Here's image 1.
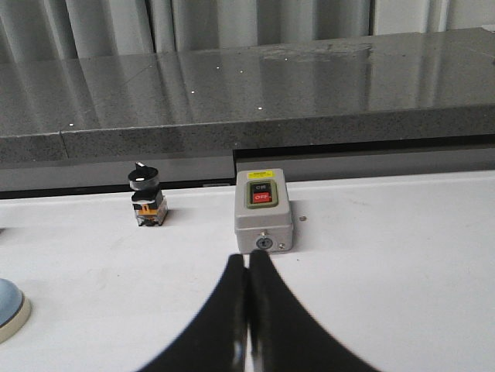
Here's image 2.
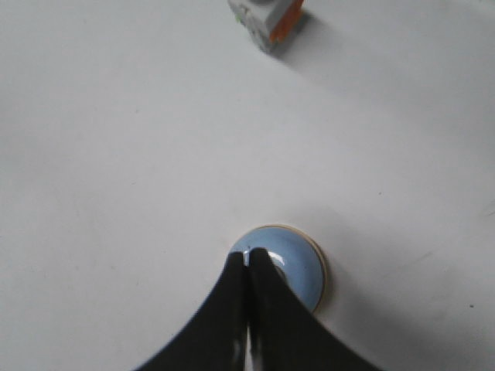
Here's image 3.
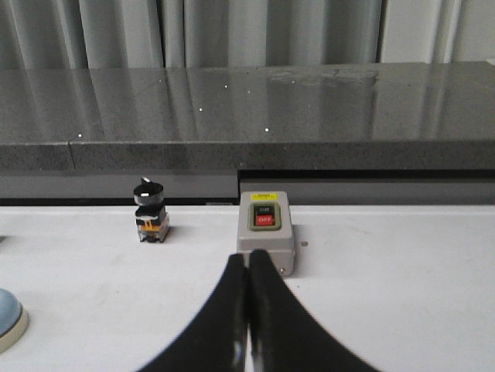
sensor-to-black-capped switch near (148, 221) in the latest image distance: 17.7 in
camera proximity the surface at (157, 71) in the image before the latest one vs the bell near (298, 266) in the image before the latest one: the bell near (298, 266) in the image before the latest one
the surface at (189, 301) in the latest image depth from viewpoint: 14.7 in
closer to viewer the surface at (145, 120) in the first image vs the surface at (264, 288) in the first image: the surface at (264, 288) in the first image
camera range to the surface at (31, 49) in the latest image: 43.5 in
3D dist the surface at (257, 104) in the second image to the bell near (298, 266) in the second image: 4.5 in
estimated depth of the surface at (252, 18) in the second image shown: 9.0 in
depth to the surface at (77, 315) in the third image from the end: 13.7 in
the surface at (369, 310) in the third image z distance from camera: 13.9 in
